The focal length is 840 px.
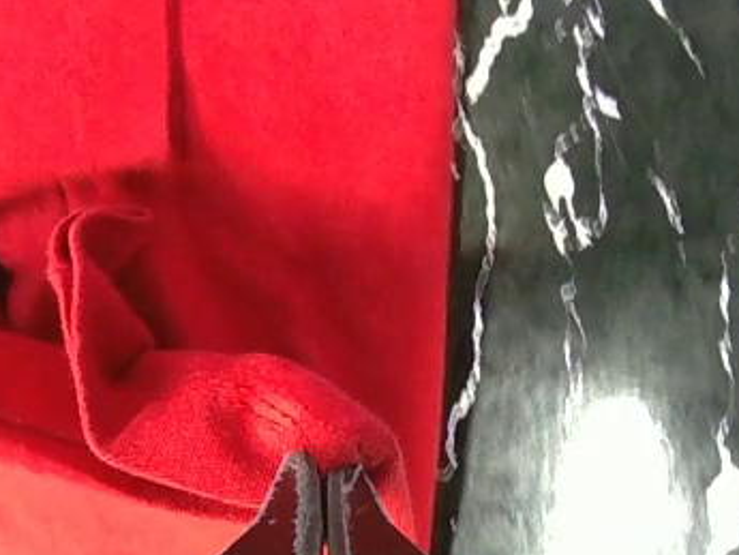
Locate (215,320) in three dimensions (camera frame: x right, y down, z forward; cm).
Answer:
(-4.0, 1.1, 21.6)

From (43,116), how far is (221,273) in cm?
6.0

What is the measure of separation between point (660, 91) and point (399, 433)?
10.0 centimetres

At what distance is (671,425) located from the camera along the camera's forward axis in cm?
19.8

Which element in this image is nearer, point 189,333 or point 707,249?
point 707,249

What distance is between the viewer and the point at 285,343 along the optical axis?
0.704ft

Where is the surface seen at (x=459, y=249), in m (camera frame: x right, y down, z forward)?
(0.022, -0.006, 0.207)

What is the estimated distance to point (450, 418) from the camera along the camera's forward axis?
8.54 inches

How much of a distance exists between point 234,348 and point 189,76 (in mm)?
68

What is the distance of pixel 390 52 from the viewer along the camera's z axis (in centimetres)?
19.5

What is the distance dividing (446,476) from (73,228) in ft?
0.372

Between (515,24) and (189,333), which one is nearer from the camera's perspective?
(515,24)

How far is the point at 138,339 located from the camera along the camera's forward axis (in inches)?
7.73

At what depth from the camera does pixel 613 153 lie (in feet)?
0.624

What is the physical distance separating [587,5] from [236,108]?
8.3 cm

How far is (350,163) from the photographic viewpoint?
0.203 metres

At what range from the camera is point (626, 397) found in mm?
200

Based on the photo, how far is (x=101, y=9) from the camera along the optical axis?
0.679 feet

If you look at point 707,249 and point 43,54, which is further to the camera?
point 43,54

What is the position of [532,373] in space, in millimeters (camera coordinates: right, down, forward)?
(40, 24, 207)

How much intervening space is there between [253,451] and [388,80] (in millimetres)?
91
